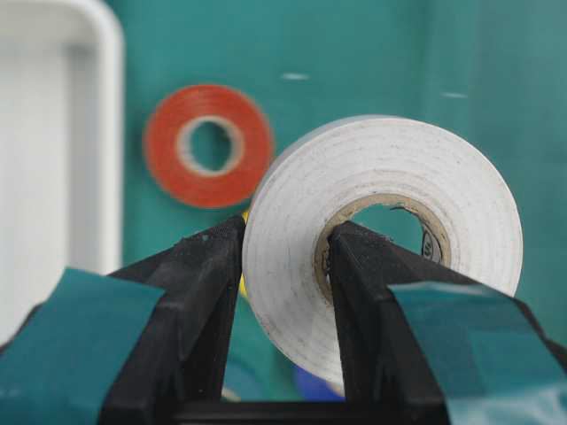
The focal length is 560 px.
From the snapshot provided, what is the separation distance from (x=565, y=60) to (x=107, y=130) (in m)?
0.30

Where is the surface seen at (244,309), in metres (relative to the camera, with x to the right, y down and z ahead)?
(-0.020, 0.067, 0.376)

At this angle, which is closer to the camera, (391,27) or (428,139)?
(428,139)

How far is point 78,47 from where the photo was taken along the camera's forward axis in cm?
36.0

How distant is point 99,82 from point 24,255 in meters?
0.12

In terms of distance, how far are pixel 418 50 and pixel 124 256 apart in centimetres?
23.3

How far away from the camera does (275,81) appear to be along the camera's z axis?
0.36 metres

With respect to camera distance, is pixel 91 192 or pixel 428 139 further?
pixel 91 192

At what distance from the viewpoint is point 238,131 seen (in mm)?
344

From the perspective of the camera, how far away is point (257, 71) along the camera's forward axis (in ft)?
1.18

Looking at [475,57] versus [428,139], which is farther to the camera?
[475,57]

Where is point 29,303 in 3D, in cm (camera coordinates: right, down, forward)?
(-16.2, 6.3, 37.3)

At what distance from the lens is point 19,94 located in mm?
357

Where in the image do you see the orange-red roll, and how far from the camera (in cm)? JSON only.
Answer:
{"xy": [208, 145], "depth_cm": 36.1}

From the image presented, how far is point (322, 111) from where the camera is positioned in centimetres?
36.5

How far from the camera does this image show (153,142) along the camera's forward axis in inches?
13.46

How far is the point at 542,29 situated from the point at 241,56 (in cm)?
20.1

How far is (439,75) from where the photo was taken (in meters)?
0.37
